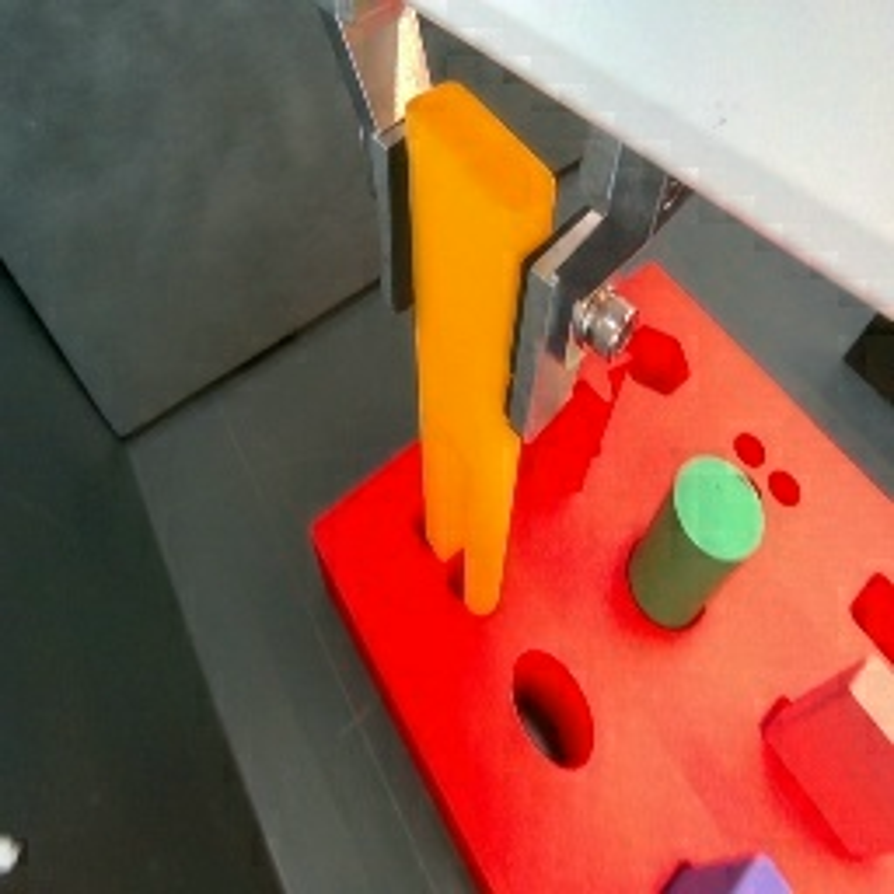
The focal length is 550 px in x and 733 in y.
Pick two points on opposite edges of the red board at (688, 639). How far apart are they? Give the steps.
True size ≈ 23.1 cm
Edge pixels: (449, 822), (879, 494)
Size in pixels = √((879 - 449)² + (822 - 494)²) = 541 px
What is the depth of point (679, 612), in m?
0.219
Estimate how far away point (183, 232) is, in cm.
31.3
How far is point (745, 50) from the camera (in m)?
0.064
